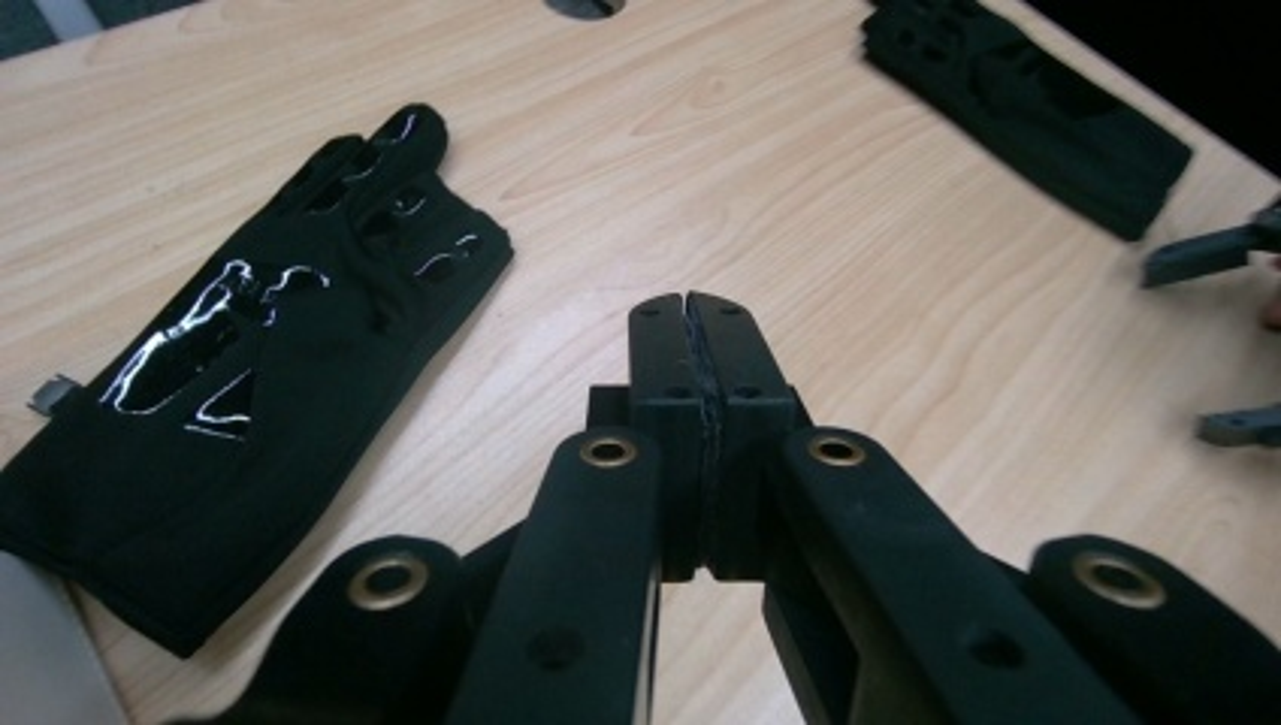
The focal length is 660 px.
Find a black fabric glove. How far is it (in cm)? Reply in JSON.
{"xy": [170, 484], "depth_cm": 20.5}
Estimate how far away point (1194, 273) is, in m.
0.307
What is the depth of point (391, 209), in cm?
26.1
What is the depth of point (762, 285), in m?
0.290
